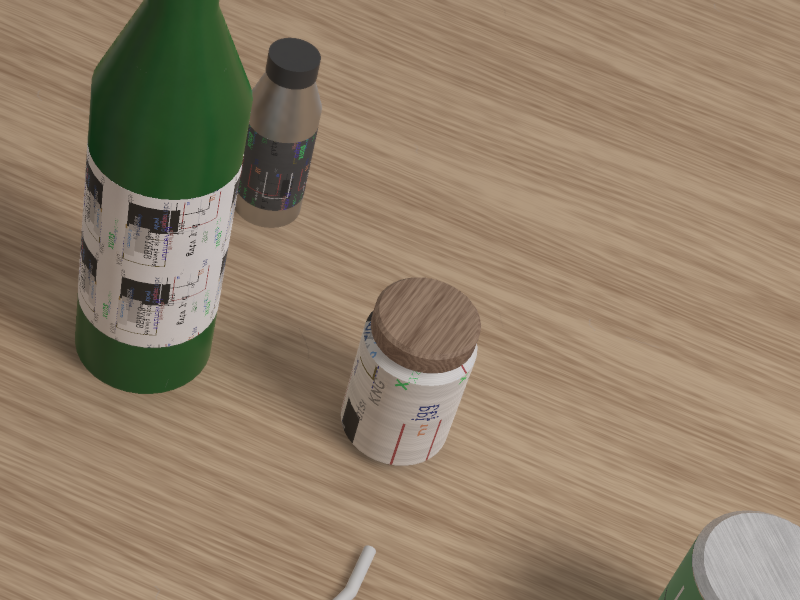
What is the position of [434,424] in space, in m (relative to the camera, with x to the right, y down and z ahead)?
(0.018, 0.066, 0.797)

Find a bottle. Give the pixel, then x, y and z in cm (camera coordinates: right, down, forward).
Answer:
(280,135), at (-6.9, -9.5, 87.1)

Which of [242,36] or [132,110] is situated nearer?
[132,110]

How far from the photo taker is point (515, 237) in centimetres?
96.5

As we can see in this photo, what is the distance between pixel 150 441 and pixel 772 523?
0.324 metres

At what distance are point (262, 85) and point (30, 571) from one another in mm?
303

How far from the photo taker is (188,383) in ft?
2.737

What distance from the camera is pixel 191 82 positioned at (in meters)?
0.678

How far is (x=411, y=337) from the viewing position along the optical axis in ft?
2.493

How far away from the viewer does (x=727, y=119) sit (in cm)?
109.2

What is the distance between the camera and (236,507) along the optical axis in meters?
0.786

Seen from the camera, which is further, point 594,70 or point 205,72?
point 594,70

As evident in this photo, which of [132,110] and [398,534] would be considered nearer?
[132,110]

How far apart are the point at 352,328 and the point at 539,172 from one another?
0.666 ft

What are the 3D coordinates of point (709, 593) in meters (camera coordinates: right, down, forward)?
(0.139, 0.132, 0.677)

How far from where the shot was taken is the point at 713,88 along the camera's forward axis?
3.654 feet

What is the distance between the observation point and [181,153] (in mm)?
693

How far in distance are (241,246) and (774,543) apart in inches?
14.66
